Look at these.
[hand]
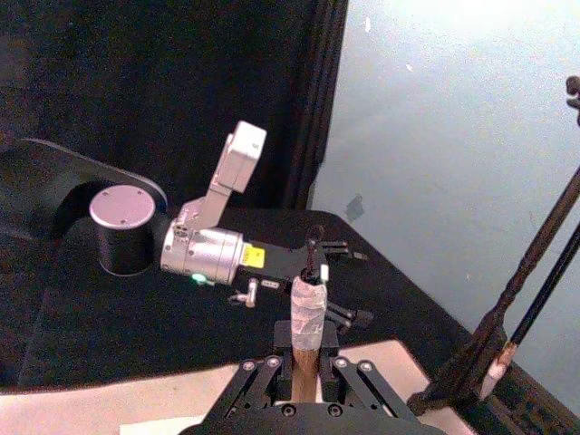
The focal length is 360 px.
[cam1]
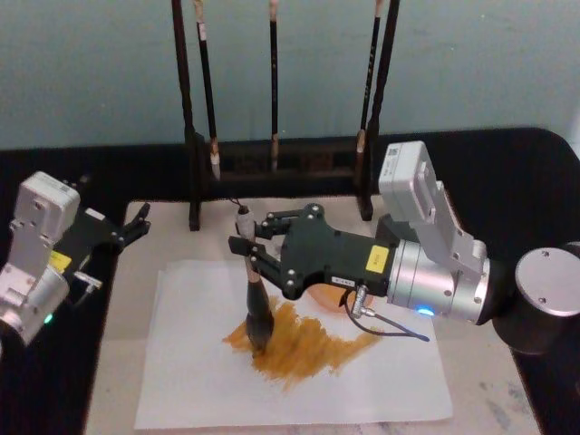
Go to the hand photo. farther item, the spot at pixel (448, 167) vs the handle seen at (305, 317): The spot at pixel (448, 167).
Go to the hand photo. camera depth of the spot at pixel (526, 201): 49.2 centimetres.
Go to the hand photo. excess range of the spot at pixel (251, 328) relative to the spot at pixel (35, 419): 16.2 centimetres.
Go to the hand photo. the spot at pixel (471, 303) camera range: 56.9 centimetres.
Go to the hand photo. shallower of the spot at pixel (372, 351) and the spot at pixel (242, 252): The spot at pixel (242, 252).
